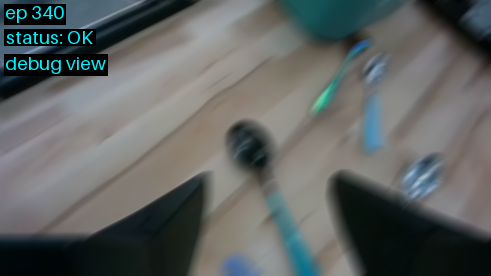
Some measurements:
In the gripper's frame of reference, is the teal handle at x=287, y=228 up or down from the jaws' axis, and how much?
Down 0.120 meters.
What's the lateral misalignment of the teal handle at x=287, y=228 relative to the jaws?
Right 0.031 meters.
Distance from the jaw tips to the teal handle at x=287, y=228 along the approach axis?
About 0.115 meters.
